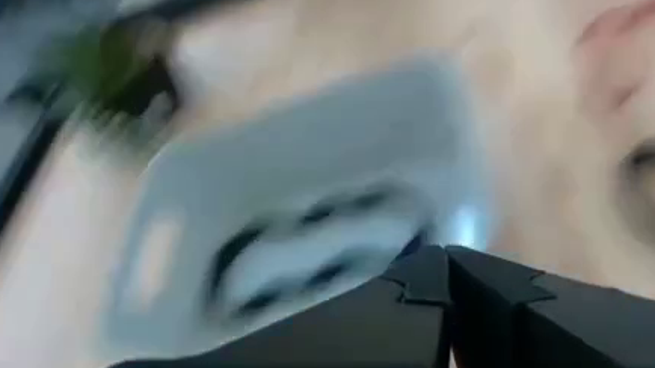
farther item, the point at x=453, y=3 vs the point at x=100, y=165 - The point at x=100, y=165
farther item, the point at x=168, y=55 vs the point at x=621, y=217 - The point at x=168, y=55
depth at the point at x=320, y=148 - 310 millimetres
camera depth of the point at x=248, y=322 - 306 millimetres
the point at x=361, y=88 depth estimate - 275 millimetres
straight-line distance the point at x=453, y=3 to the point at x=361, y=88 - 195 millimetres
